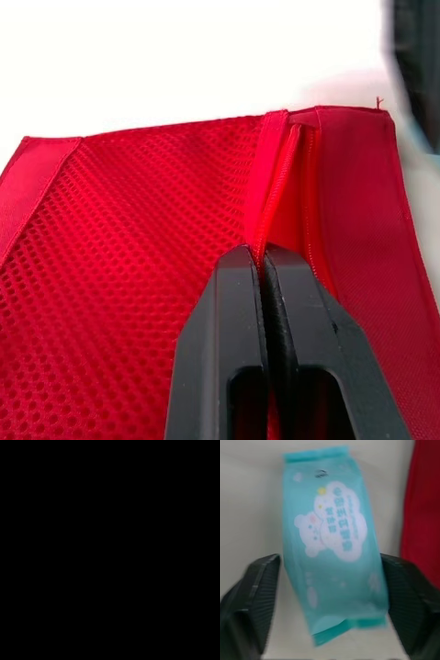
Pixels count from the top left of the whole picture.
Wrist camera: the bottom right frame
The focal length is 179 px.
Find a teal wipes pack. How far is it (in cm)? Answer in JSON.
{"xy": [334, 578], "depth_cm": 8.1}
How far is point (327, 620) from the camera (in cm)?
8.3
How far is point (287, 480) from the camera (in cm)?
9.6
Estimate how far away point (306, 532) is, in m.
0.09
